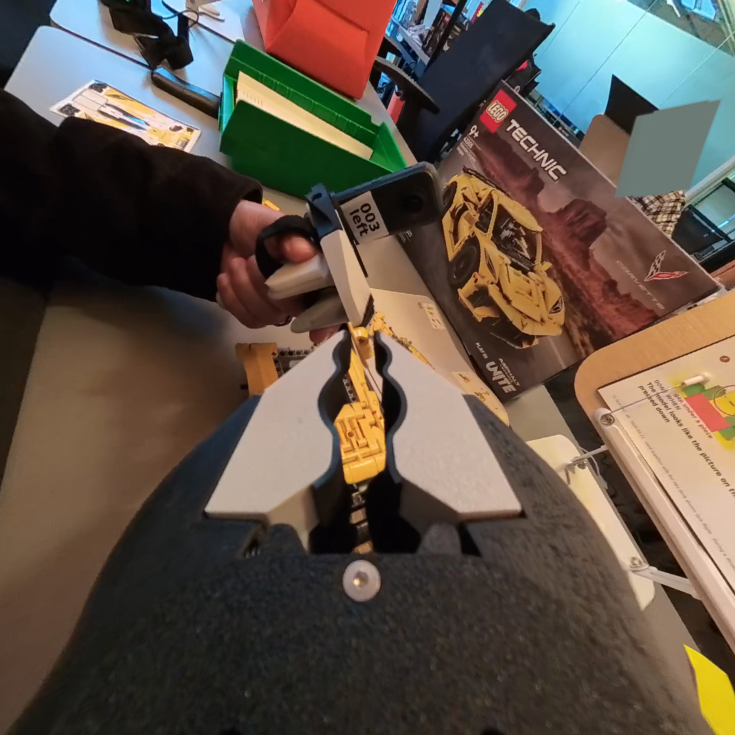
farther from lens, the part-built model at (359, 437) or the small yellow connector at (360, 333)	The part-built model
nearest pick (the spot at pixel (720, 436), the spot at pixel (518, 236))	The spot at pixel (720, 436)
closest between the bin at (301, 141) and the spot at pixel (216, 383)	The spot at pixel (216, 383)
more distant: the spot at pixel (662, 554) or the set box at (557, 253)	The spot at pixel (662, 554)
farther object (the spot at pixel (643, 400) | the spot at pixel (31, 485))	The spot at pixel (643, 400)
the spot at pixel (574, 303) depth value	39.3 cm
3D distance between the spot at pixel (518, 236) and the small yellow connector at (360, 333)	39.3 cm
